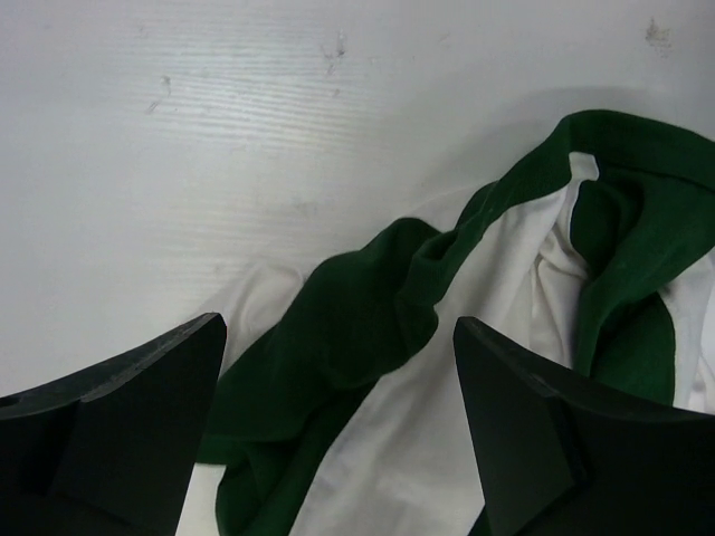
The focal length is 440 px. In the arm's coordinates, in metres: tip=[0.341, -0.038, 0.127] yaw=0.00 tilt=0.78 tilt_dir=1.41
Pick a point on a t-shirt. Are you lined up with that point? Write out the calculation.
T-shirt: at (369, 303)
Where the gripper would land, going straight down: (319, 291)
Error right in the picture ≈ 0.024 m
Error up in the picture ≈ -0.006 m
Picture right, in the arm's axes = (cos(yaw), sin(yaw)) = (cos(0.00), sin(0.00)) = (1.000, 0.000)
Picture up, in the arm's axes = (-sin(yaw), cos(yaw)) = (0.000, 1.000)
Move = error right · picture right + error up · picture up = 0.024 · (1.000, 0.000) + (-0.006) · (0.000, 1.000) = (0.024, -0.006) m
Target = tip + move = (0.341, -0.038) + (0.024, -0.006) = (0.365, -0.044) m
Length of the move = √(0.024² + (-0.006)²) = 0.025 m
Lined up (within 0.02 m)? 0.025 ≥ 0.02, so no
